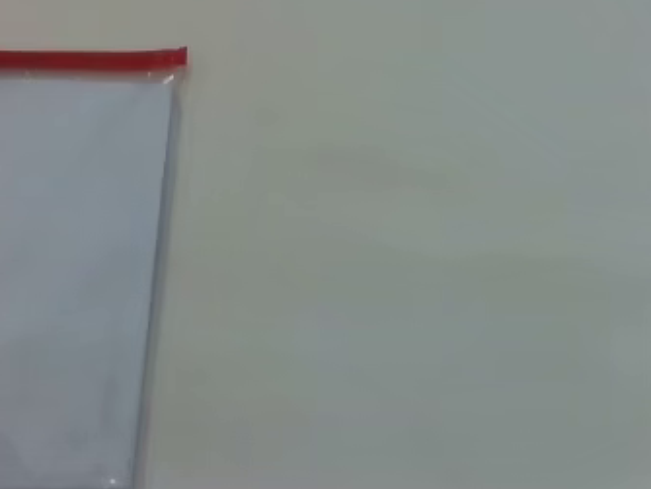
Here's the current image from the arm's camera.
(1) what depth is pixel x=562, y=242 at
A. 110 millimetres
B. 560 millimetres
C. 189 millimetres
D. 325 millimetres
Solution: B
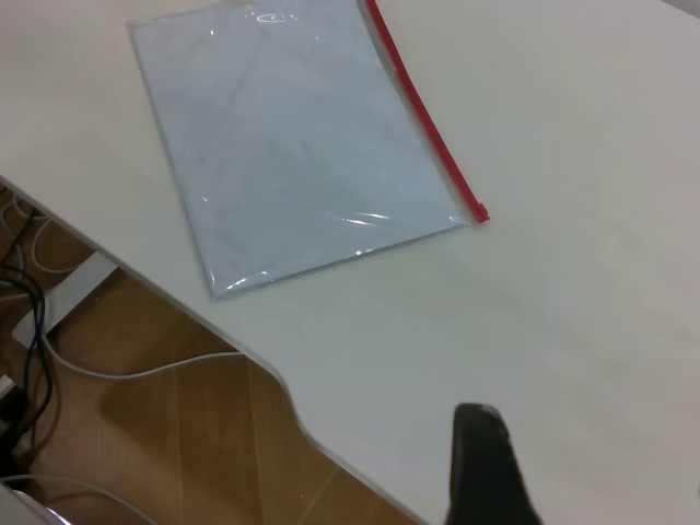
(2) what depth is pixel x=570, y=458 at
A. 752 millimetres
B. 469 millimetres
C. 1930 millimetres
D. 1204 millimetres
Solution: B
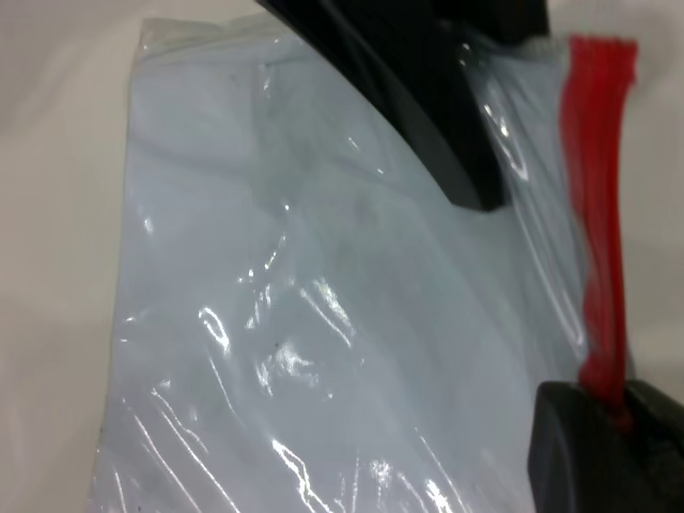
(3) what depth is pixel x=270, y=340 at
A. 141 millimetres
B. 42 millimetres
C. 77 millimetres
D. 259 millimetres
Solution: D
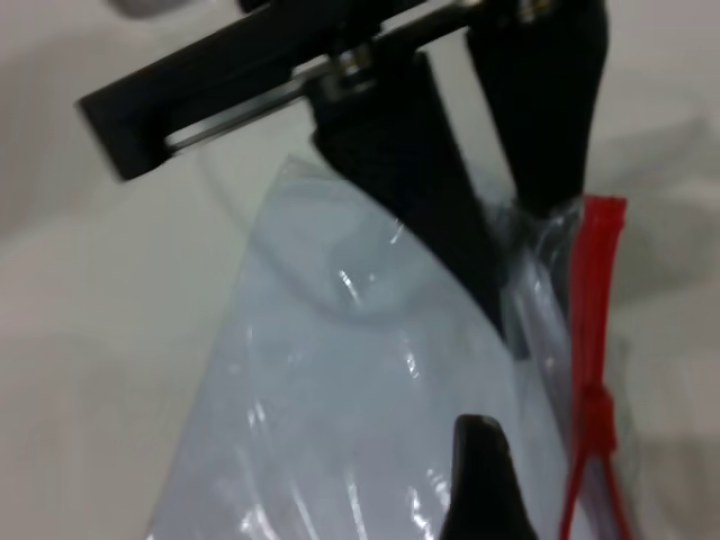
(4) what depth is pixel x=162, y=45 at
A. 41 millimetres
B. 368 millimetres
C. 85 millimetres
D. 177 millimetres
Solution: B
